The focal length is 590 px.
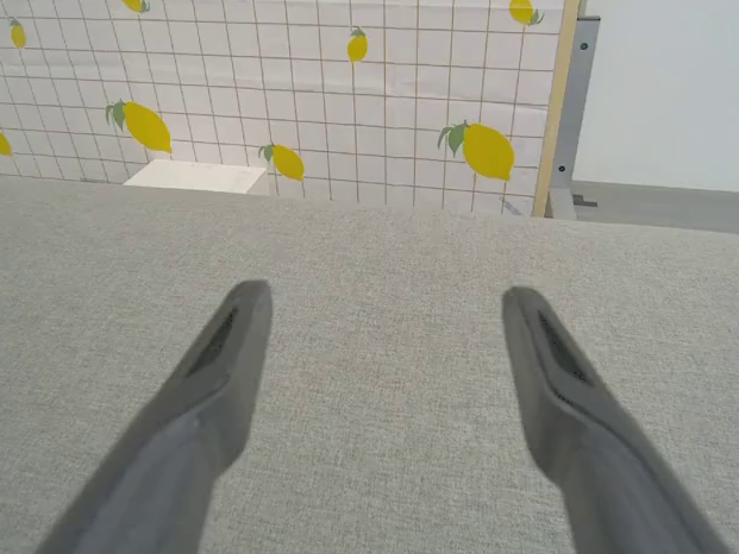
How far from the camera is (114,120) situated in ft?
3.338

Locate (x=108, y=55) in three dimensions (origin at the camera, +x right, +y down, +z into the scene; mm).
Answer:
(-428, -366, 943)

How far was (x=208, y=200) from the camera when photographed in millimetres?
460

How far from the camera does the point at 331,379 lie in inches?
11.52

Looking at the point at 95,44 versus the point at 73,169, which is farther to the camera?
the point at 73,169

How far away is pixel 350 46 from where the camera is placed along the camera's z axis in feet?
2.795

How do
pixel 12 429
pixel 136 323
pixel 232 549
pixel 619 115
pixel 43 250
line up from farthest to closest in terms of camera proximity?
pixel 619 115 → pixel 43 250 → pixel 136 323 → pixel 12 429 → pixel 232 549

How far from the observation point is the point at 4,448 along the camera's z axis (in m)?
0.263

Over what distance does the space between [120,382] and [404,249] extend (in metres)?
0.193

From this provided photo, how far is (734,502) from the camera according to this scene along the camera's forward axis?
9.41 inches

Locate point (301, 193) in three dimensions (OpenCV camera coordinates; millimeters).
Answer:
(-116, -147, 1021)

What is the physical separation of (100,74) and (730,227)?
1154 millimetres

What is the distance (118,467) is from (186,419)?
0.011 meters

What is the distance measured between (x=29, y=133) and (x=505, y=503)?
114.3 cm

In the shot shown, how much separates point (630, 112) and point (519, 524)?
94.3 cm

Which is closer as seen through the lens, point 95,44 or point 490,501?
point 490,501

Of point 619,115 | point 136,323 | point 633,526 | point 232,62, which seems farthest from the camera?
point 619,115

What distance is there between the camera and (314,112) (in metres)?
0.927

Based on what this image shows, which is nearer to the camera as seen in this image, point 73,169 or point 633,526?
point 633,526

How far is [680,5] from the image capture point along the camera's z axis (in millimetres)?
887

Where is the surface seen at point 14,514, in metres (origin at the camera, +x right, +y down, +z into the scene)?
(-0.143, 0.096, 0.240)

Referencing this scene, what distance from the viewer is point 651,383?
292 millimetres

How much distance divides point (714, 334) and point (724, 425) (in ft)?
0.225
